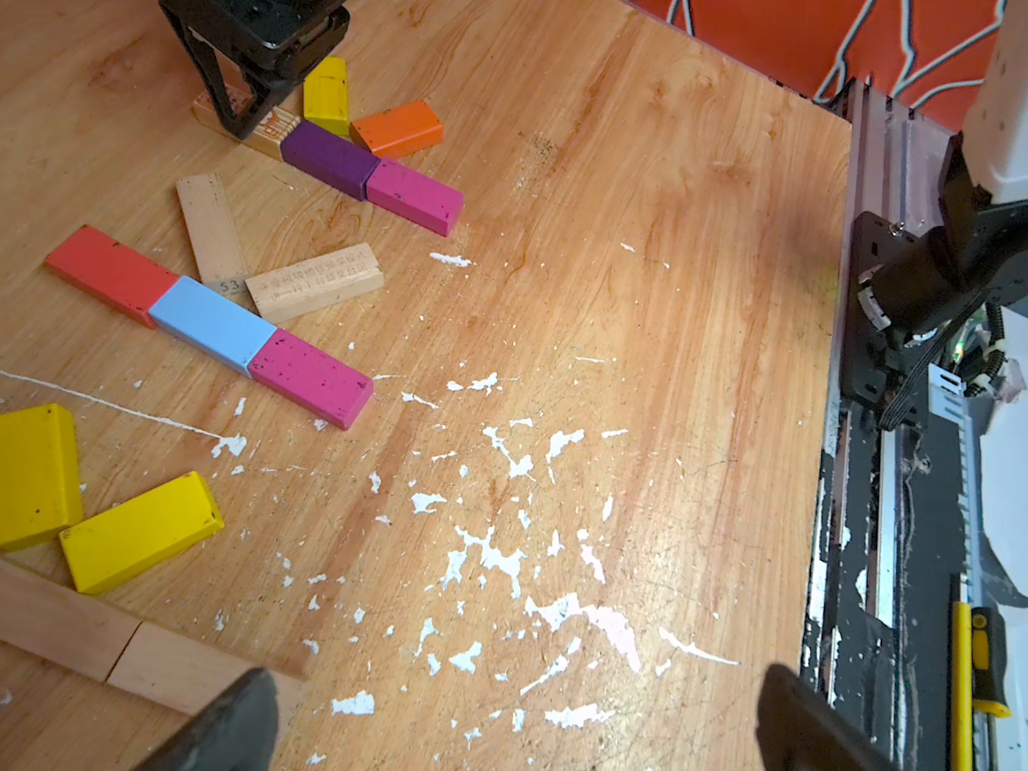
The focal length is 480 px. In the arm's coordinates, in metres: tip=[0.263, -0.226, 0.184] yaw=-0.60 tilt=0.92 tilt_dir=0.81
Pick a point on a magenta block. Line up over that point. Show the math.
Magenta block: pixel (414, 196)
Spot straight below the gripper: (451, 668)
Gap right in the image ≈ -0.042 m
Gap up in the image ≈ 0.273 m
Image right, in the arm's axes = (cos(yaw), sin(yaw)) = (cos(-0.60), sin(-0.60)) = (0.825, -0.565)
Image up, in the arm's axes = (-sin(yaw), cos(yaw)) = (0.565, 0.825)
Move = gap right * image right + gap up * image up = -0.042 * (0.825, -0.565) + 0.273 * (0.565, 0.825) = (0.120, 0.249) m
Target = tip + move = (0.263, -0.226) + (0.120, 0.249) = (0.383, 0.023) m
Distance to move = sqrt(0.120^2 + 0.249^2) = 0.276 m
Lined up already (within 0.02 m)? 0.276 >= 0.02, so no
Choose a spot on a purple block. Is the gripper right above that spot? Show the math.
Purple block: pixel (329, 158)
Spot straight below the gripper: (451, 668)
Gap right in the image ≈ -0.100 m
Gap up in the image ≈ 0.293 m
Image right, in the arm's axes = (cos(yaw), sin(yaw)) = (cos(-0.60), sin(-0.60)) = (0.825, -0.565)
Image up, in the arm's axes = (-sin(yaw), cos(yaw)) = (0.565, 0.825)
Move = gap right * image right + gap up * image up = -0.100 * (0.825, -0.565) + 0.293 * (0.565, 0.825) = (0.083, 0.298) m
Target = tip + move = (0.263, -0.226) + (0.083, 0.298) = (0.346, 0.072) m
Distance to move = sqrt(0.083^2 + 0.298^2) = 0.309 m
Lined up (within 0.02 m)? 0.309 >= 0.02, so no
